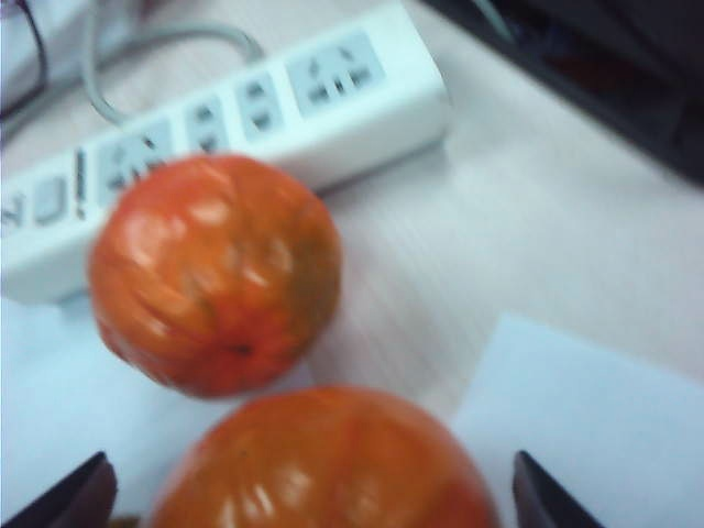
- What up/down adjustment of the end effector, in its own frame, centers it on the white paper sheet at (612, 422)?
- 3.3 cm down
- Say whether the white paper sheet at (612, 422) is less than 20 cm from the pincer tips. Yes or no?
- Yes
